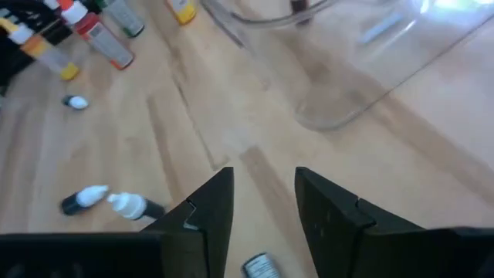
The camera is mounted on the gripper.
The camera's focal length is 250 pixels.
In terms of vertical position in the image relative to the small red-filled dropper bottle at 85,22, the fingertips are further down.
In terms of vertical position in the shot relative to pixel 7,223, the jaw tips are further up.
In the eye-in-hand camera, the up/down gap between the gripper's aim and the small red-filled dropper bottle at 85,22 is 8.3cm up.
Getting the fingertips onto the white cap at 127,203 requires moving 9.7cm to the left, 5.4cm down and 5.9cm forward.
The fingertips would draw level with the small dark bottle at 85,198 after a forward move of 10.9cm.
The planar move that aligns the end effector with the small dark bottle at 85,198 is 16.6cm to the left and 8.3cm down.
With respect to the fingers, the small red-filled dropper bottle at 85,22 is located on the left.
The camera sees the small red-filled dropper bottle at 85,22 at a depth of 32.2cm.
